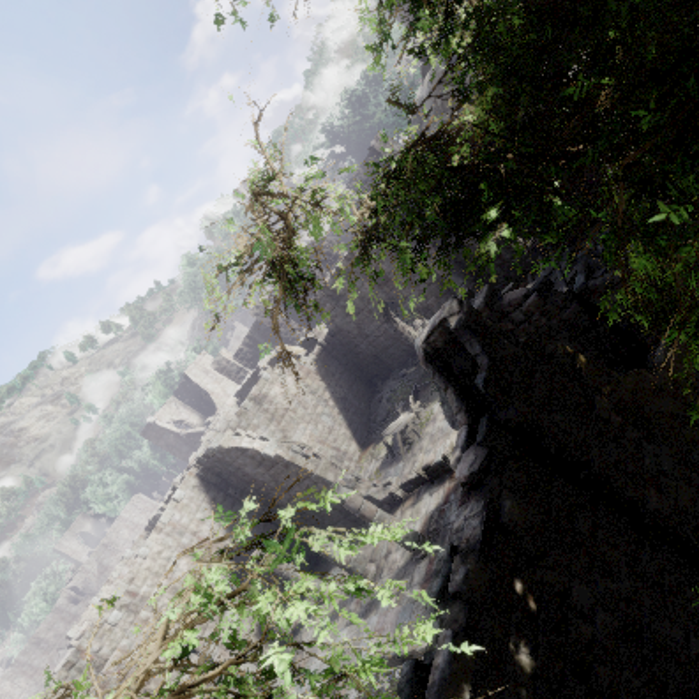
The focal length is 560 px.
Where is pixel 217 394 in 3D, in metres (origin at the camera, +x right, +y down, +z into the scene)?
(-10.52, 3.58, 47.97)

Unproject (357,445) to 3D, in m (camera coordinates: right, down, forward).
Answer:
(0.54, 5.03, 30.43)

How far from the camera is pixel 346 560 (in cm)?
2007

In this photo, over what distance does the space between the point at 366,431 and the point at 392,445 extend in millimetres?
4483

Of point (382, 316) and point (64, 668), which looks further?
point (382, 316)

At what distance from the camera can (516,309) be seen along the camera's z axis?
1361 centimetres

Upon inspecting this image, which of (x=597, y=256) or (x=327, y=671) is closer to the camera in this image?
(x=327, y=671)

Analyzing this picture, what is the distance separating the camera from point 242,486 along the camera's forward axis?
25.7 meters

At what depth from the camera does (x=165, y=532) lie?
24.3 m

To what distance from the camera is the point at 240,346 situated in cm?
4168

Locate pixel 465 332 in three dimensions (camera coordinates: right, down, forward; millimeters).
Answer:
(1676, -241, 7979)

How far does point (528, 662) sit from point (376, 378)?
2650 centimetres

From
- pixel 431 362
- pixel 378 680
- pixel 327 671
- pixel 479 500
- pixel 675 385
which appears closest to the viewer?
pixel 327 671

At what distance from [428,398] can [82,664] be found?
15948 millimetres

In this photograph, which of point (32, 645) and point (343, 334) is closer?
point (343, 334)

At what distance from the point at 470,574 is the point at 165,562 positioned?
20389 millimetres

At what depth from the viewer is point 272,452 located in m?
22.8

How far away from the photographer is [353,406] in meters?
31.5

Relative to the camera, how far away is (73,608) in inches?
2514

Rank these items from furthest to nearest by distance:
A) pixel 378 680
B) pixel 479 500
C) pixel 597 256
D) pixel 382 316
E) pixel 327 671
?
pixel 382 316 > pixel 378 680 > pixel 597 256 > pixel 479 500 > pixel 327 671

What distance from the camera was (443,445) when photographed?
63.9 ft

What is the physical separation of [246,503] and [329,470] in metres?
20.8

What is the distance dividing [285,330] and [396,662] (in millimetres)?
27433
